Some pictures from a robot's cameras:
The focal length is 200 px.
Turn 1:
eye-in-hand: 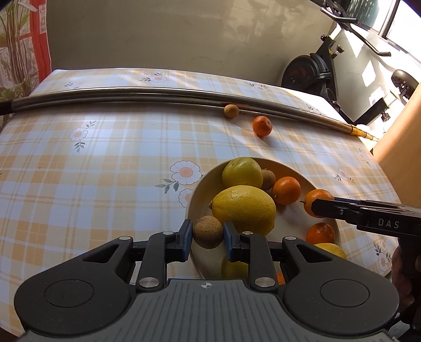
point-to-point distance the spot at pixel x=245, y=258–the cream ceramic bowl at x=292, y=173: 190 millimeters
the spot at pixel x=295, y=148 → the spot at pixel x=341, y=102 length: 1127 millimeters
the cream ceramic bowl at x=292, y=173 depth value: 253 millimeters
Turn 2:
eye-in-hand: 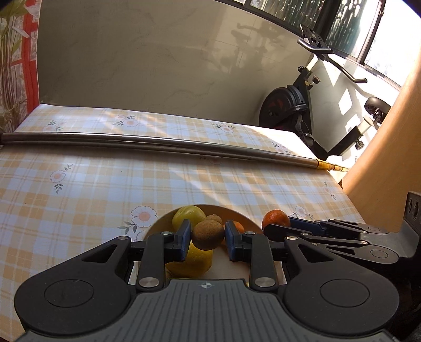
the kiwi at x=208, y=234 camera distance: 131 millimeters
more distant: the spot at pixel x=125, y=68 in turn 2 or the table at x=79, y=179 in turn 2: the spot at pixel x=125, y=68 in turn 2
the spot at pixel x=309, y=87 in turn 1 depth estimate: 1068 millimeters
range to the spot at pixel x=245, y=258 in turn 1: 96 millimeters
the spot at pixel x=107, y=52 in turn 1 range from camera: 1155 millimeters
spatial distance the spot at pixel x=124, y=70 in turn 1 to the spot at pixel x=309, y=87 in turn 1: 1135 millimeters
